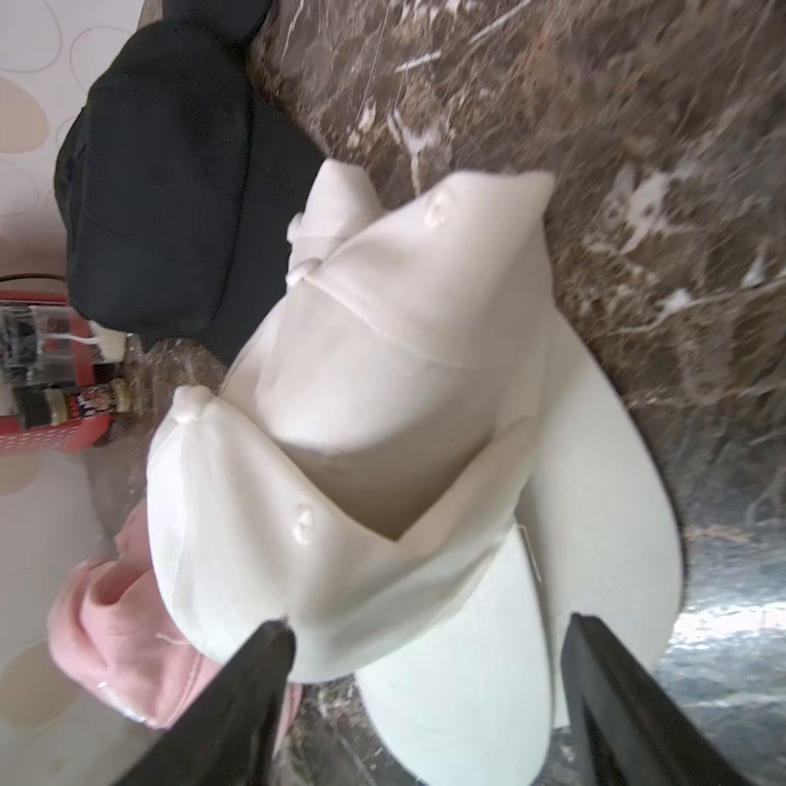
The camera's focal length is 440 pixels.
Report fingertip-to-brim at [456, 681] range.
(A) 23.7 centimeters
(B) 16.4 centimeters
(B)
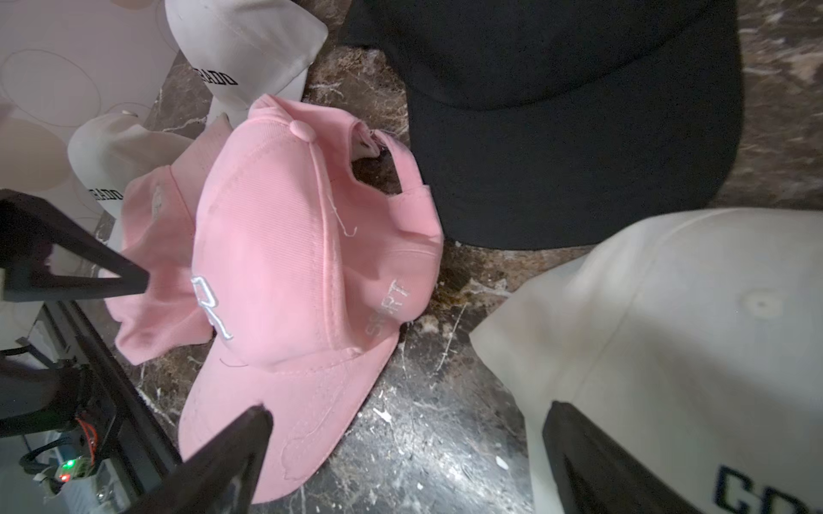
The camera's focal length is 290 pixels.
Report fingertip-to-off-white cap at [668, 333] range.
(A) 20.5 centimeters
(B) 10.5 centimeters
(C) 5.4 centimeters
(D) 2.7 centimeters
(B)
